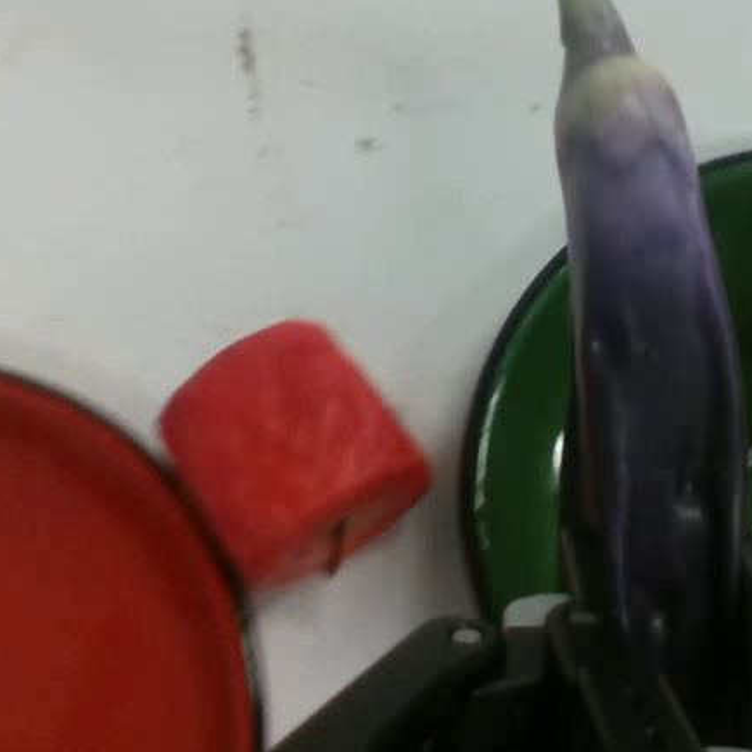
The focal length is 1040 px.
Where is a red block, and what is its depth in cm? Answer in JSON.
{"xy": [294, 452], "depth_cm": 27.8}
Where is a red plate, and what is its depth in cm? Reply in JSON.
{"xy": [61, 624], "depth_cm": 32.5}
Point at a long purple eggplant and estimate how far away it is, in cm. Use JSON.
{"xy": [649, 329], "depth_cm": 15.7}
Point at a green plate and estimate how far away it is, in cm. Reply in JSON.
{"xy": [519, 484], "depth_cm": 30.8}
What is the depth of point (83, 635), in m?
0.323
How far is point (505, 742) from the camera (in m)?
0.132
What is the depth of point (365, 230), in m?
0.365
